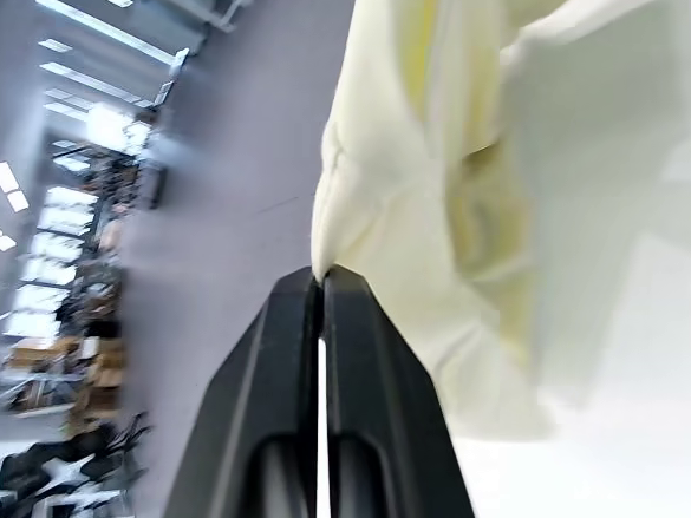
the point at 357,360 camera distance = 61 millimetres.
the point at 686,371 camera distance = 186 millimetres.
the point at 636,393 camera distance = 200 millimetres.
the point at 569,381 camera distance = 225 millimetres.
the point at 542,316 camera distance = 245 millimetres.
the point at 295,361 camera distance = 60 millimetres.
